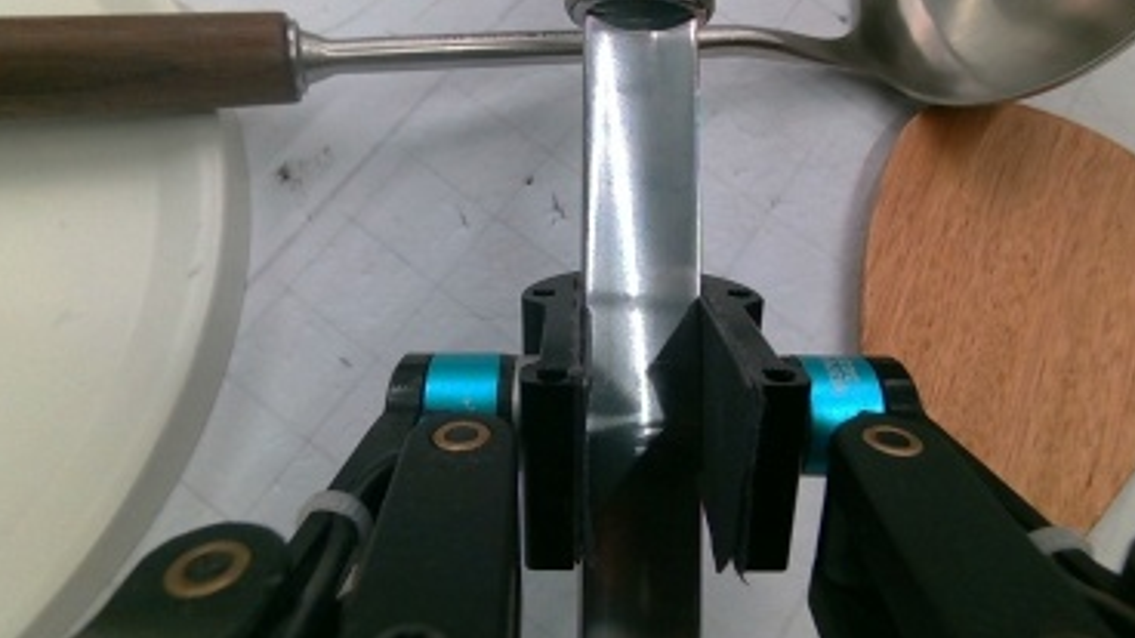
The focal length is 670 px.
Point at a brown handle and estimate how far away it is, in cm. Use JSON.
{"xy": [29, 66], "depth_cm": 11.5}
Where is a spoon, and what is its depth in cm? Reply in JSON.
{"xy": [1000, 10], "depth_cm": 14.3}
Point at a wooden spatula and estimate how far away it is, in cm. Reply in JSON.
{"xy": [1034, 291], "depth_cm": 14.5}
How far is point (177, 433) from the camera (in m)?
0.12
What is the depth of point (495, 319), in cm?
14.0
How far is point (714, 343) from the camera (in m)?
0.09
